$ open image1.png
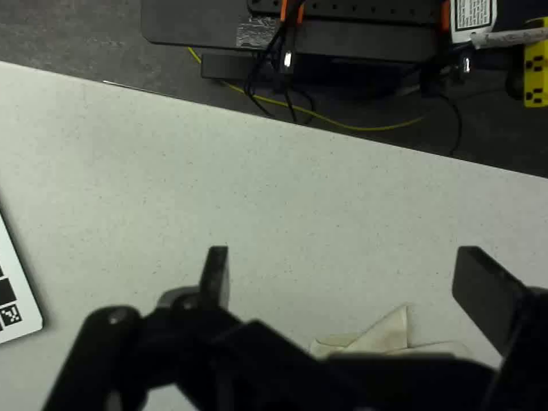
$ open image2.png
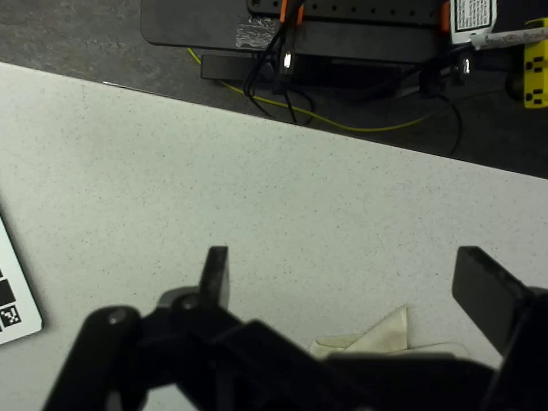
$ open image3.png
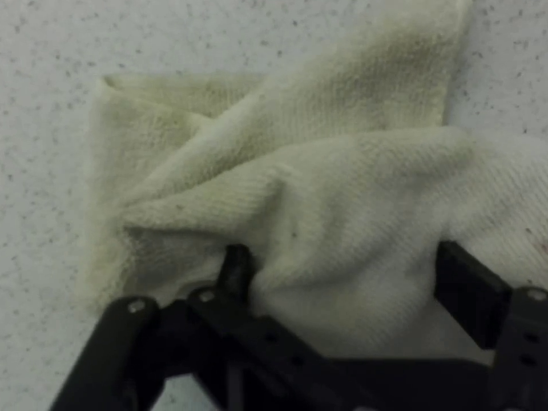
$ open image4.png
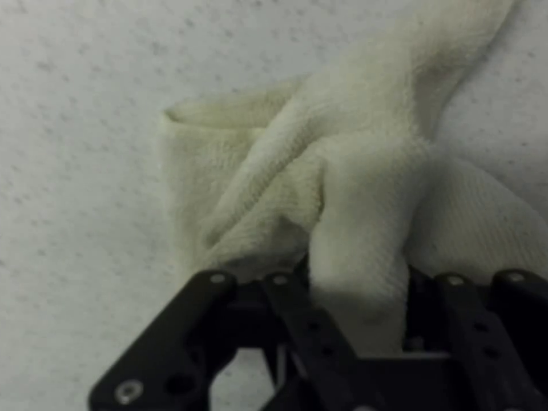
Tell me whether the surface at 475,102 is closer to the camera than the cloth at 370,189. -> nope
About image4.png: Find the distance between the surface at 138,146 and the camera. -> around 15.2 centimeters
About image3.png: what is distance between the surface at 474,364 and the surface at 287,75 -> around 10.1 centimeters
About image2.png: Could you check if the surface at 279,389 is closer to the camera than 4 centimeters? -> nope
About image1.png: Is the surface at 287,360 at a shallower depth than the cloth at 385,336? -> yep
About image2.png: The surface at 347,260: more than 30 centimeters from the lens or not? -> yep
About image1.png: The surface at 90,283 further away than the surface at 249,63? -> nope
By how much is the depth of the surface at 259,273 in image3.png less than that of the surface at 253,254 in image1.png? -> 38.8 centimeters
